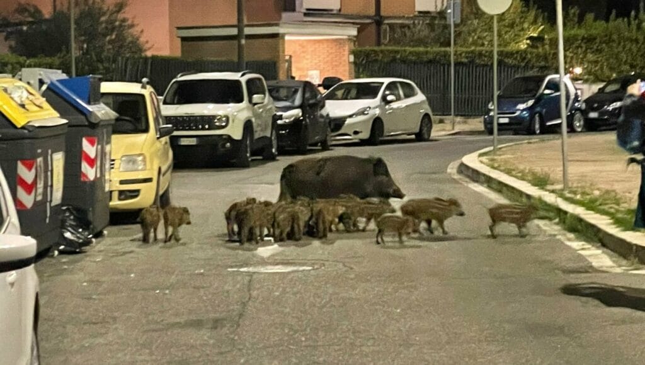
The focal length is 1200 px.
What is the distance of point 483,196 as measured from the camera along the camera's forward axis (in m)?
16.5

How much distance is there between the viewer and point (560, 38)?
15.0 metres

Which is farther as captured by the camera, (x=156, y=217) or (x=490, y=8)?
(x=490, y=8)

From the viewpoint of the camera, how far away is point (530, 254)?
1141 centimetres

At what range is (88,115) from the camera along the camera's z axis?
12.4 m

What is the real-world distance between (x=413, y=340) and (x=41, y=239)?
13.8 ft

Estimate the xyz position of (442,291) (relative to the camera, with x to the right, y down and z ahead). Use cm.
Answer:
(96, 87, 956)

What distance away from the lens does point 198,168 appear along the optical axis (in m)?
22.0

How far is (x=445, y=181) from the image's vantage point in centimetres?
1878

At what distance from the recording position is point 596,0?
177ft

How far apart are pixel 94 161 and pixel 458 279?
4.36 meters

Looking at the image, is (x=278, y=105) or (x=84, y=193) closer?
(x=84, y=193)

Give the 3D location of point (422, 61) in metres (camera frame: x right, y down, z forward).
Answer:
(3.34, -4.06, 40.12)

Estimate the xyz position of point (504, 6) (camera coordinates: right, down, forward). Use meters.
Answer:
(3.13, -3.03, 20.61)

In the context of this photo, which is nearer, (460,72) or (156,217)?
(156,217)

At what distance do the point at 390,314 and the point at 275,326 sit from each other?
897 millimetres

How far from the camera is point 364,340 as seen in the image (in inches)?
309

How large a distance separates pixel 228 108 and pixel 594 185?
7986 millimetres

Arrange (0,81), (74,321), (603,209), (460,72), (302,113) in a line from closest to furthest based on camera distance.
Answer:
(74,321), (0,81), (603,209), (302,113), (460,72)

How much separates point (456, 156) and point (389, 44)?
2235 cm

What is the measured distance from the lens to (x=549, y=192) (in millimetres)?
15328

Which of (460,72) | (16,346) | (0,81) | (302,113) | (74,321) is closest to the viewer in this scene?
(16,346)

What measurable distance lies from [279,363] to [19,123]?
423 cm
